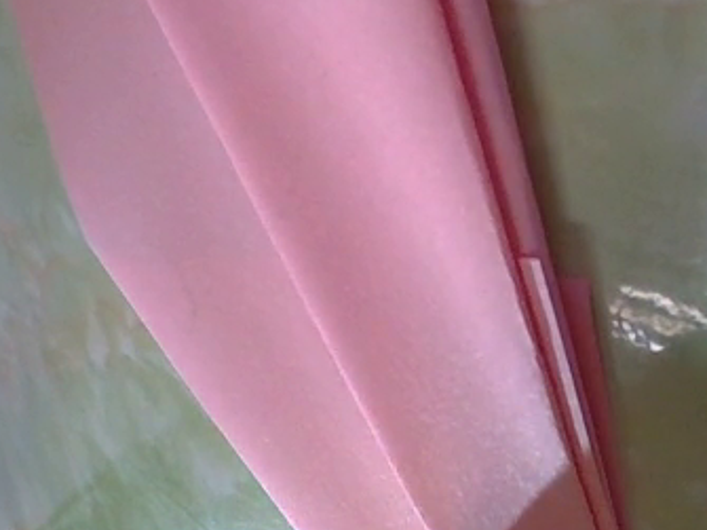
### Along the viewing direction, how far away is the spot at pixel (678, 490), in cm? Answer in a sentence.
The distance from the camera to the spot at pixel (678, 490) is 6.4 cm.

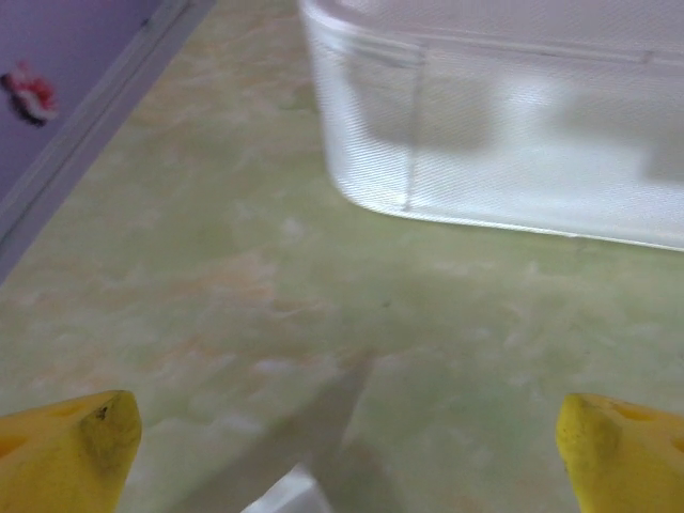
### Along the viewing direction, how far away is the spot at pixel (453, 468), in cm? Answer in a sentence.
The distance from the camera to the spot at pixel (453, 468) is 15.1 cm.

